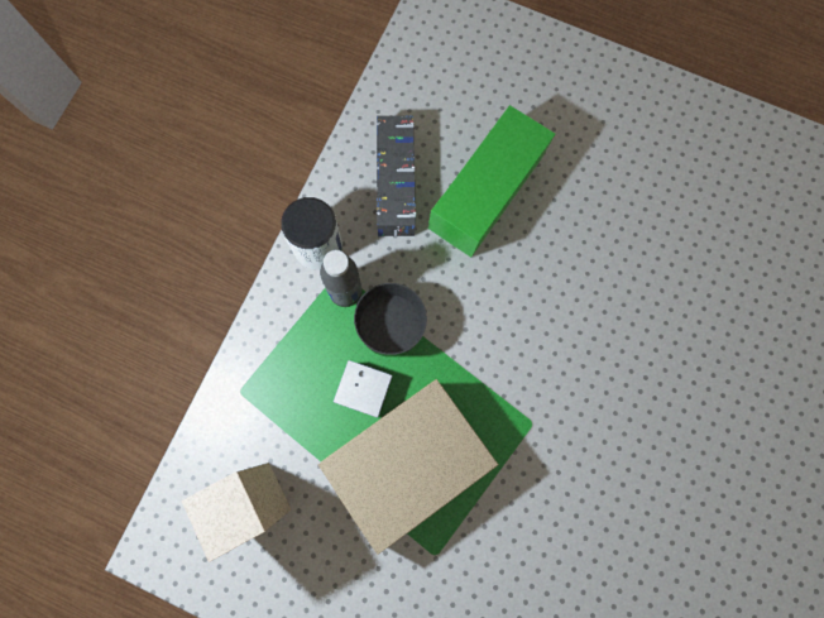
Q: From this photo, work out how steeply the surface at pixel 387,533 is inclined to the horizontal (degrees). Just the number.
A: 0
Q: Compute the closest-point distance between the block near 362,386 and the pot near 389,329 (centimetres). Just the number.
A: 2.2
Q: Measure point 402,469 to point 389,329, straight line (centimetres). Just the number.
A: 20.6
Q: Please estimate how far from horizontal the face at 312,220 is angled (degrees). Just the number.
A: 0
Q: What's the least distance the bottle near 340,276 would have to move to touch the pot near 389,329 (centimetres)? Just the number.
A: 1.1
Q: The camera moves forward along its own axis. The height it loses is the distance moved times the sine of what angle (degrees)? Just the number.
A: 78
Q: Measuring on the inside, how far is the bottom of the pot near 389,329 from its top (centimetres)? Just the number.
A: 5.5
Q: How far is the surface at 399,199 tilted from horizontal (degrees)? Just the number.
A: 0
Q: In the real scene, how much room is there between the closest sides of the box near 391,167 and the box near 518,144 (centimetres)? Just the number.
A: 2.1
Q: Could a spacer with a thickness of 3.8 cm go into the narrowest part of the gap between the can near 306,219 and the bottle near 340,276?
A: Nope.
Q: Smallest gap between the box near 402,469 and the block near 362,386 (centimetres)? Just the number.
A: 0.5
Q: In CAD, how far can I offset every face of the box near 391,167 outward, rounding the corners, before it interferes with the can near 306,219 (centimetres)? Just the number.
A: 5.5
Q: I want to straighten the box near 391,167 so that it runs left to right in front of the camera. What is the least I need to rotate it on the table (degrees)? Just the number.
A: 89
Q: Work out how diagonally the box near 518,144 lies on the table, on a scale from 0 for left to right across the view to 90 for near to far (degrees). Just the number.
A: 55
